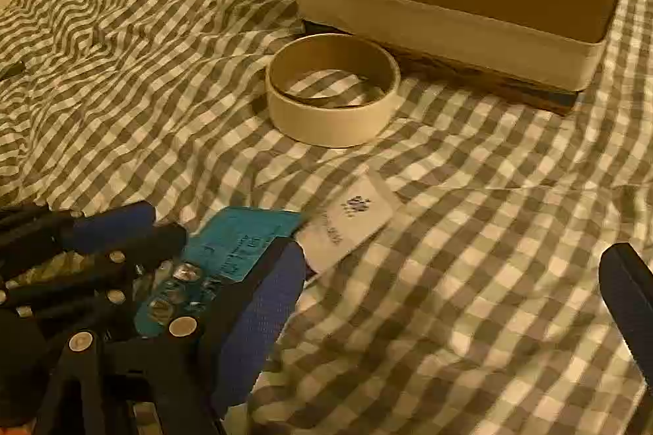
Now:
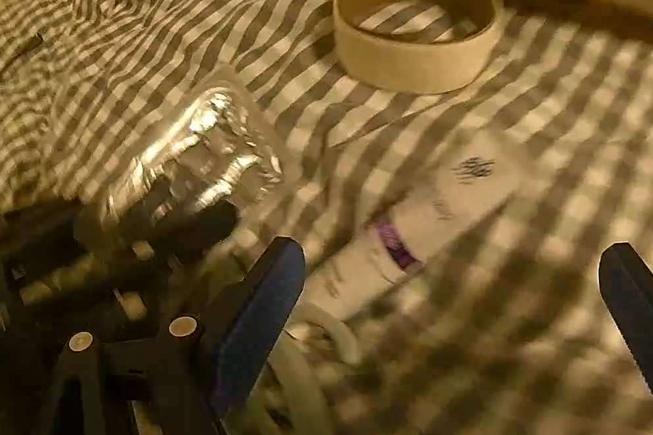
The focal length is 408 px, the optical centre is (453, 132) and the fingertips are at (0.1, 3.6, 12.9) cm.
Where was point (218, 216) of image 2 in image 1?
[173, 234]
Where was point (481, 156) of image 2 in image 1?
[361, 196]
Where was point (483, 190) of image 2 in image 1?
[362, 222]
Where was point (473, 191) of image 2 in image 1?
[354, 222]
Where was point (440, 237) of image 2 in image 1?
[331, 257]
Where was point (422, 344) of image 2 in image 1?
[313, 337]
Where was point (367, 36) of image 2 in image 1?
[290, 100]
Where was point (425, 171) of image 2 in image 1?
[322, 206]
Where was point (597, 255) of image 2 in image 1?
[448, 276]
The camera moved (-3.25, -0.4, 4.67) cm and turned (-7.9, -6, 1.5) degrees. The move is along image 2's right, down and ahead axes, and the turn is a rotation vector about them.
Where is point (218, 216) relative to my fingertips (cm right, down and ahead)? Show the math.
Match in image 1: (173, 234)
Lens distortion: too large to triangulate
Depth by eye ≈ 13.7 cm
Right of the camera ≈ -9.1 cm
Down from the camera ≈ 3.3 cm
Offset = (right, down, depth) - fingertips = (-9.1, 3.3, 13.7) - (0.1, 3.6, 12.9) = (-9.2, -0.3, 0.8) cm
If I closed now, would that point be between the fingertips? no
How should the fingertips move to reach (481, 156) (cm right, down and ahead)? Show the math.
Match in image 1: (361, 196)
Lens distortion: small
Without the rotation = (361, 196) rotated by (7.9, 6, -1.5) degrees = (407, 140)
Parallax in x = 407 - 481 = -74 px
Pixels from centre = 407 - 453 = -46 px
Depth = (focal length * move right - pixels from centre * move ahead) / parallax = (408 * (-3.25) - (-46) * 4.67) / (-74) = (-1326 - (-214.82)) / (-74) = -1111.18 / (-74) = 15.0 cm
Right of the camera = (x - centre x) * depth / focal length = (481 - 453) * 15.0 / 408 = 1.0 cm
Down from the camera = (y - centre y) * depth / focal length = (156 - 132) * 15.0 / 408 = 0.9 cm
Offset = (right, down, depth) - fingertips = (1.0, 0.9, 15.0) - (0.1, 3.6, 12.9) = (0.9, -2.7, 2.1) cm
If I closed now, would that point be between the fingertips? no
